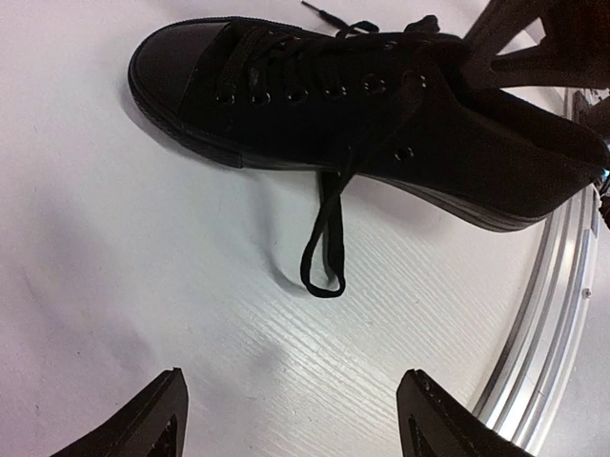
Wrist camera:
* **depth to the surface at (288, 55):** 136 mm.
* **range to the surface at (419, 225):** 203 mm.
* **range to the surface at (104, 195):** 150 mm.
